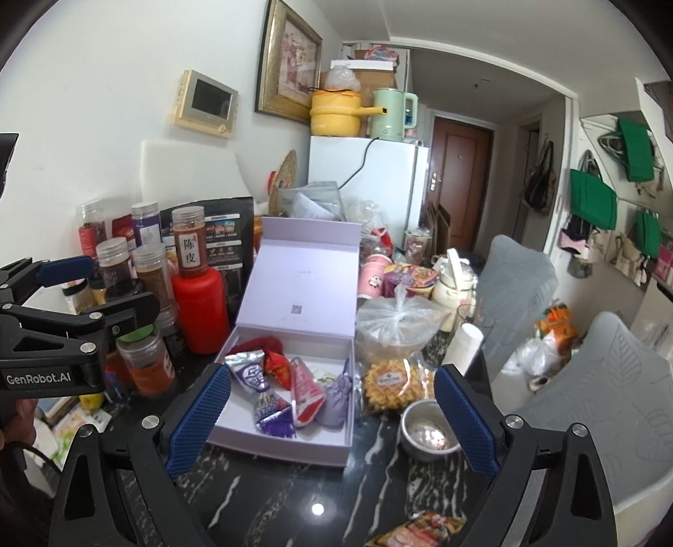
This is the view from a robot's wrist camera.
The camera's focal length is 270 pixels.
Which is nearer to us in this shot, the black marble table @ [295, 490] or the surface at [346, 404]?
The black marble table @ [295, 490]

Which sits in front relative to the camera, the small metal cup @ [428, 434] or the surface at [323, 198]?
The small metal cup @ [428, 434]

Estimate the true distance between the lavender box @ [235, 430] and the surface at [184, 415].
10.1 inches

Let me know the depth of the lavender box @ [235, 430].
10.6 inches

